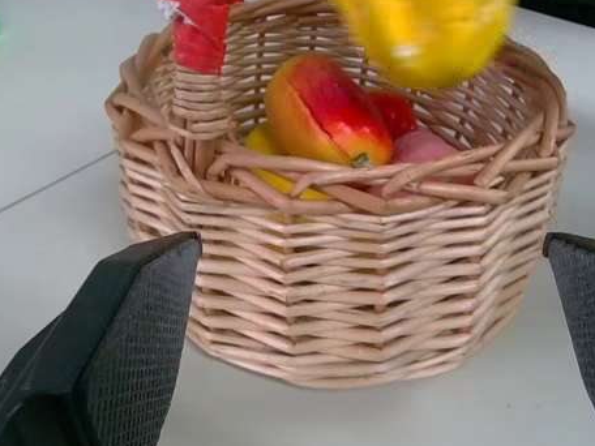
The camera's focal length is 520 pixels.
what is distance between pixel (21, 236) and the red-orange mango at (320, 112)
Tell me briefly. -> About 171 mm, straight-line.
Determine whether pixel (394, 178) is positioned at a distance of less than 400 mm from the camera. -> yep
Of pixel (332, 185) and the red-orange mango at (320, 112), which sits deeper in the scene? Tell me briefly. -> The red-orange mango at (320, 112).
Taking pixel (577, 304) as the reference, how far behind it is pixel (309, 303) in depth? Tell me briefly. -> Around 97 mm, I think.
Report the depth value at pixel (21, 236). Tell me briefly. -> 278 mm or so.
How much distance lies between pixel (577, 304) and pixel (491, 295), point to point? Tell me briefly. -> About 118 mm apart.
